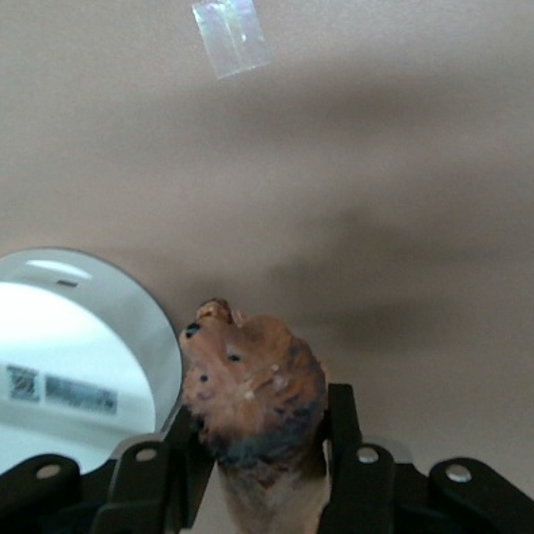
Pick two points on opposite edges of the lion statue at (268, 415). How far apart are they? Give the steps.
Real size ≈ 3.3 cm
Endpoints: (194, 419), (325, 413)
Size in pixels = √((325 − 194)² + (419 − 413)²) = 131 px
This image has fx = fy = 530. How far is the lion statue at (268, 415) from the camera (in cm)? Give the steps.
Distance = focal length × real size ÷ size in pixels = 530 × 3.3 ÷ 131 = 13.4 cm
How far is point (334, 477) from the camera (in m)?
0.113
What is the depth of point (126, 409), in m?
0.234
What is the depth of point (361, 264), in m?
0.232
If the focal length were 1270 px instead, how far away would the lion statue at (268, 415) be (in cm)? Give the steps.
Distance = focal length × real size ÷ size in pixels = 1270 × 3.3 ÷ 131 = 32.0 cm
